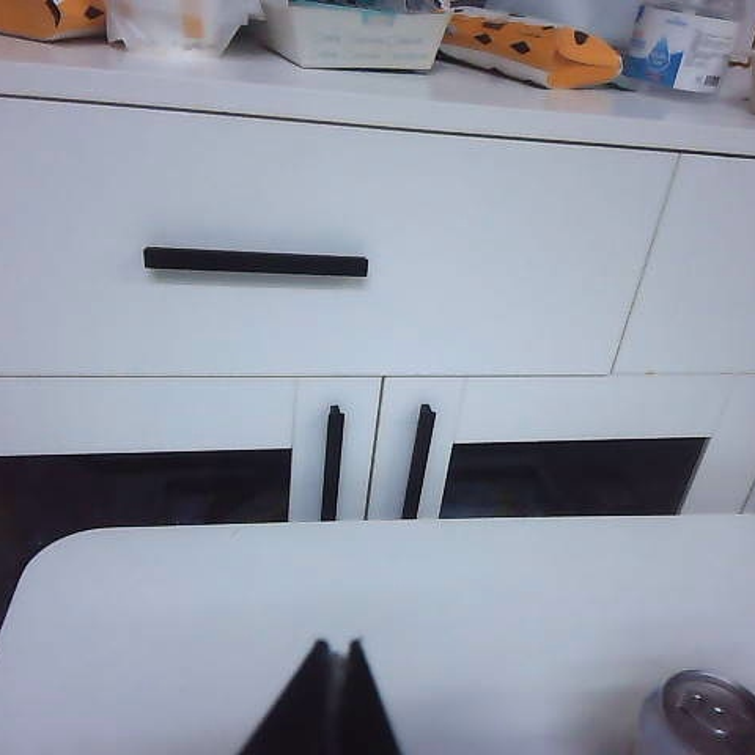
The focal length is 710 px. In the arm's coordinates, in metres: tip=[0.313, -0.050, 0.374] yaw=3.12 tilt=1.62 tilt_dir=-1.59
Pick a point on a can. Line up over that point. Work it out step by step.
Can: at (702, 714)
Spot straight below the gripper: below the image
Error right in the image: about 0.172 m
Error up in the image: about 0.171 m
Image right, in the arm's axes = (cos(yaw), sin(yaw)) = (cos(3.12), sin(3.12)) = (-1.000, 0.022)
Image up, in the arm's axes = (-sin(yaw), cos(yaw)) = (-0.022, -1.000)
Move = error right * image right + error up * image up = 0.172 * (-1.000, 0.022) + 0.171 * (-0.022, -1.000) = (-0.176, -0.167) m
New position = tip + move = (0.313, -0.050) + (-0.176, -0.167) = (0.137, -0.217) m
Distance to move = sqrt((-0.176)^2 + (-0.167)^2) = 0.243 m
Lined up to begin with (within 0.02 m)? 0.243 >= 0.02, so no
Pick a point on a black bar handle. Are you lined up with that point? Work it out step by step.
Black bar handle: at (161, 258)
Spot straight below the gripper: below the image
Error right in the image: about -0.147 m
Error up in the image: about 0.388 m
Image right, in the arm's axes = (cos(yaw), sin(yaw)) = (cos(3.12), sin(3.12)) = (-1.000, 0.022)
Image up, in the arm's axes = (-sin(yaw), cos(yaw)) = (-0.022, -1.000)
Move = error right * image right + error up * image up = -0.147 * (-1.000, 0.022) + 0.388 * (-0.022, -1.000) = (0.138, -0.391) m
New position = tip + move = (0.313, -0.050) + (0.138, -0.391) = (0.451, -0.441) m
Distance to move = sqrt(0.138^2 + (-0.391)^2) = 0.415 m
Lined up (within 0.02 m)? 0.415 >= 0.02, so no
